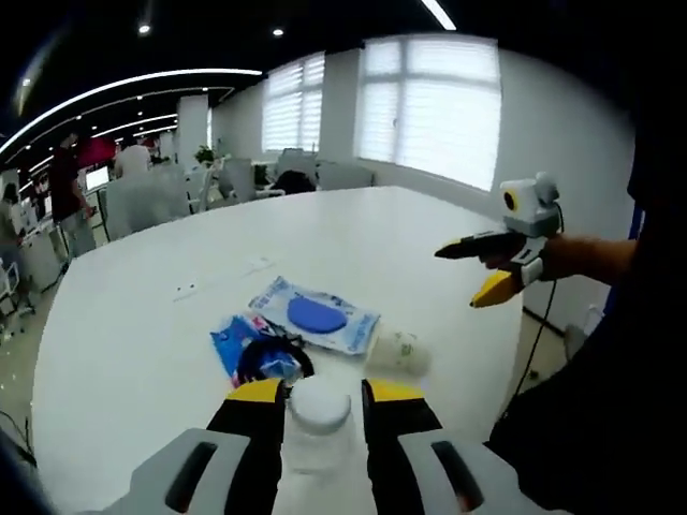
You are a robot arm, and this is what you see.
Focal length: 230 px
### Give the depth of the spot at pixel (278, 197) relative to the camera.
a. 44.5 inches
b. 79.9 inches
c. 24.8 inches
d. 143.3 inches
a

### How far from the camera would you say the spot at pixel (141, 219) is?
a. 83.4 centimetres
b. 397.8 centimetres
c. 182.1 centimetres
a

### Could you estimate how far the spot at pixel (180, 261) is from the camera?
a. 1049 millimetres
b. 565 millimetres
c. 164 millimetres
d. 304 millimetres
b

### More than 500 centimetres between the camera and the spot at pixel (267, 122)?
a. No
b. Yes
a

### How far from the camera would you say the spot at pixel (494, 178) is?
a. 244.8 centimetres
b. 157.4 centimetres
b

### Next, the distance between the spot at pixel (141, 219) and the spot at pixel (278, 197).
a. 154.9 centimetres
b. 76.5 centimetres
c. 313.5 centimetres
b

